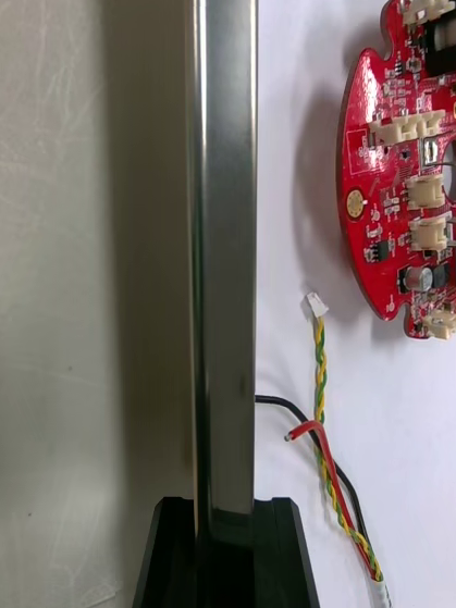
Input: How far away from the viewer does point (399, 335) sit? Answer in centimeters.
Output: The camera is 14.8 cm from point (399, 335).
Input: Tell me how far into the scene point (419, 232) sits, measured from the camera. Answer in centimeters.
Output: Somewhere near 12.3 cm.
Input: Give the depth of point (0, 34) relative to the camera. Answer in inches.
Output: Close to 3.1 in.
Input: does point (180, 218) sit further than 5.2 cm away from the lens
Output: yes
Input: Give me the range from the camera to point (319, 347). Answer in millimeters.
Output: Its depth is about 130 mm.
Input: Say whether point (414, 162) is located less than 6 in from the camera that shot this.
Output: yes
